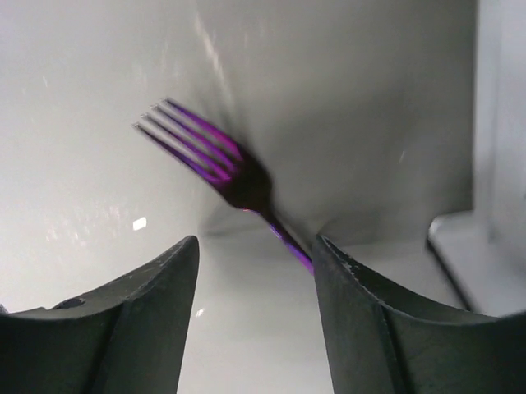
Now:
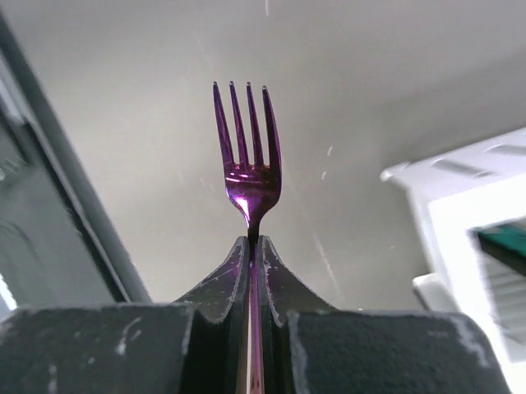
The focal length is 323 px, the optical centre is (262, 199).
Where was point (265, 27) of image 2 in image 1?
out of view
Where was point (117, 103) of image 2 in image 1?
out of view
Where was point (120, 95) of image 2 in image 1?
out of view
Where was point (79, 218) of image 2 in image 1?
out of view
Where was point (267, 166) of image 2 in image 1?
moved
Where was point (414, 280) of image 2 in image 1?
[433, 223]
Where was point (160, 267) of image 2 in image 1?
out of view
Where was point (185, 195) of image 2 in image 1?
out of view
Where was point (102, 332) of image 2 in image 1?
on the gripper
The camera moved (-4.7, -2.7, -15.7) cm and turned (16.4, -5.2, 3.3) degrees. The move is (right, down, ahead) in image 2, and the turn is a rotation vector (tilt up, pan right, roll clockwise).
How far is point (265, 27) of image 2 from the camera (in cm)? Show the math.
Same point in image 1: out of view, so can't triangulate
Estimated depth ≈ 26.2 cm
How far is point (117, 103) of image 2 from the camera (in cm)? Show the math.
Same point in image 1: out of view, so can't triangulate
Estimated depth ≈ 29.8 cm
